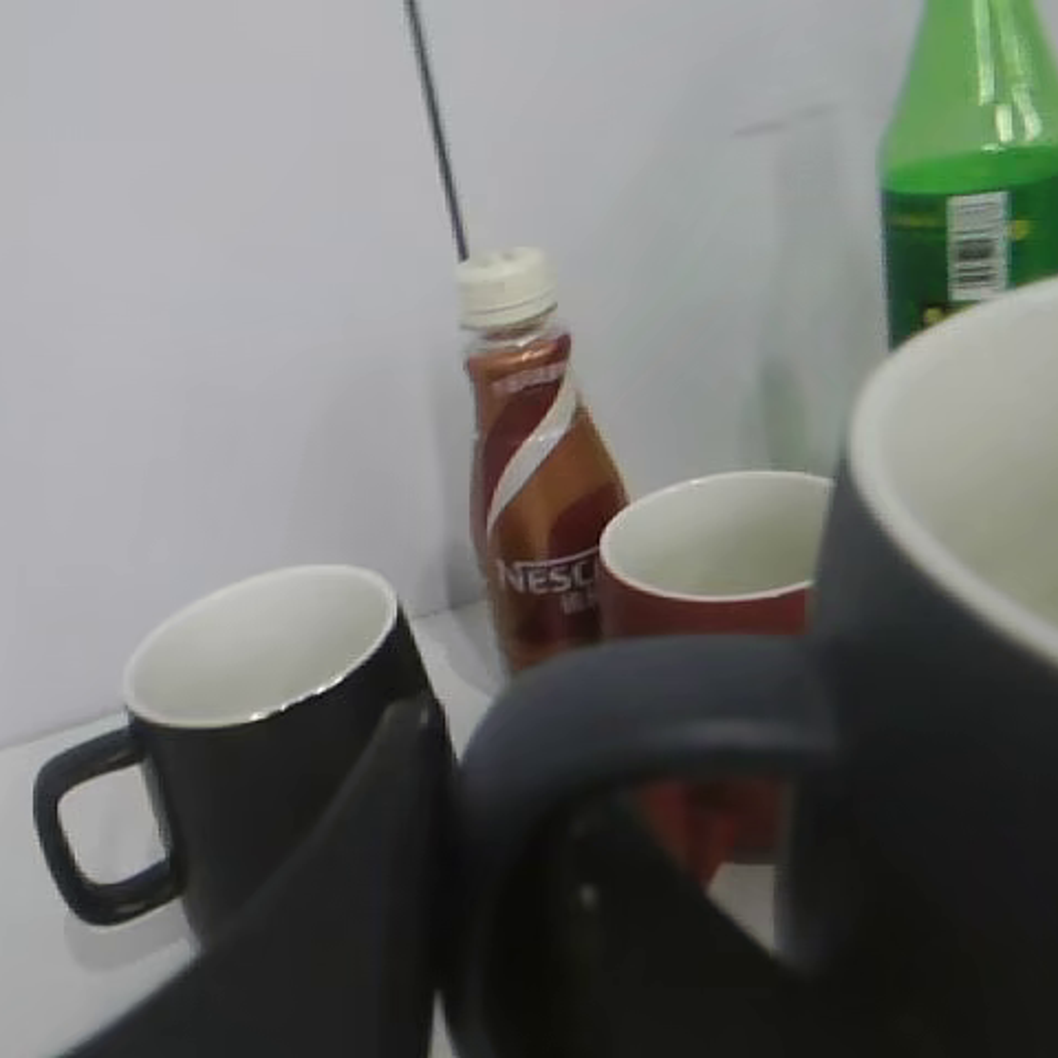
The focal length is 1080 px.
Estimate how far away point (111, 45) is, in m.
0.384
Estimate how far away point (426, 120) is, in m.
0.415
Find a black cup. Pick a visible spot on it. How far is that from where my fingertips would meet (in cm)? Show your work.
Where the fingertips would meet: pixel (472, 778), depth ≈ 12.0 cm
Black cup: pixel (223, 759), depth ≈ 27.7 cm
Forward = object depth - fingertip depth = 27.7 - 12.0 = 15.7 cm
Right of the fingertips ≈ -6.0 cm
Down from the fingertips ≈ 3.6 cm
Distance = √(forward² + right² + down²) = √(15.7² + (-6.0)² + 3.6²) = 17.2 cm
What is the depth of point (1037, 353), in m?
0.105
